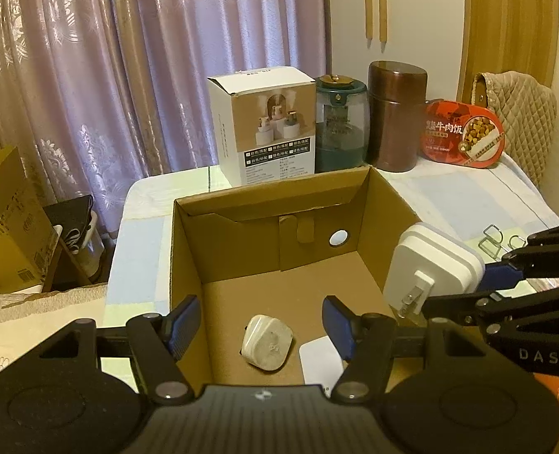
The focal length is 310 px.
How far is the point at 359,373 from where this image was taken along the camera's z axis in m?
0.067

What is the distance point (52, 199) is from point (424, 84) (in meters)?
1.700

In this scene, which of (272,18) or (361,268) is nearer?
(361,268)

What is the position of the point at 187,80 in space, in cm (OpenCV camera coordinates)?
(-39.0, -63.4, 118.9)

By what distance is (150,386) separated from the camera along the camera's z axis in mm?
60

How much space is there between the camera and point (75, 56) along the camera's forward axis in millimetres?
954

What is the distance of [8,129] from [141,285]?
4.559 ft

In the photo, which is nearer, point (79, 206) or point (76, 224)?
point (76, 224)

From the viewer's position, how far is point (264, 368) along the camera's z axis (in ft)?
0.893

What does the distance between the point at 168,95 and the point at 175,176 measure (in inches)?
32.63

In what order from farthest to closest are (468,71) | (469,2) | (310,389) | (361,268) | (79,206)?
(79,206) → (468,71) → (469,2) → (361,268) → (310,389)

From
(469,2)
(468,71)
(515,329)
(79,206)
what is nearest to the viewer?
(515,329)

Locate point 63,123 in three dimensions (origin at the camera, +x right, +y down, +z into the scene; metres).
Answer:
(-0.989, -0.483, 1.119)

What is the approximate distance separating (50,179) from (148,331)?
164.6 centimetres

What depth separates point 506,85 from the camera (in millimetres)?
556

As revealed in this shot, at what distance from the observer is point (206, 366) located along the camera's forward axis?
0.266 metres

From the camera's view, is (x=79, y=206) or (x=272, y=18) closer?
(x=272, y=18)

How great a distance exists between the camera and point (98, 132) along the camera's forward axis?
1210 mm

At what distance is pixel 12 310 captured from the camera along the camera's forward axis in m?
0.629

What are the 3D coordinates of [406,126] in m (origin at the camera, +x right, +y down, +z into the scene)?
(0.233, -0.181, 0.510)

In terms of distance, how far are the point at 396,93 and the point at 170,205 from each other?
0.432 metres

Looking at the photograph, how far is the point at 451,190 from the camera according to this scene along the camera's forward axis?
50.9 cm

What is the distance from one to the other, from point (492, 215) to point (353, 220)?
0.988 ft
